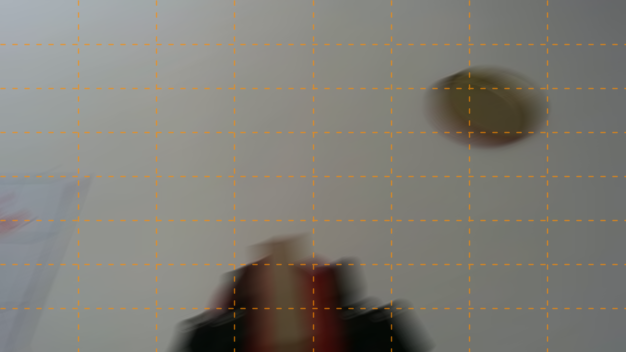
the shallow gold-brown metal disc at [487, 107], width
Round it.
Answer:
~6 centimetres.
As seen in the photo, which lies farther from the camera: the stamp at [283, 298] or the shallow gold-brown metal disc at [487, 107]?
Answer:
The shallow gold-brown metal disc.
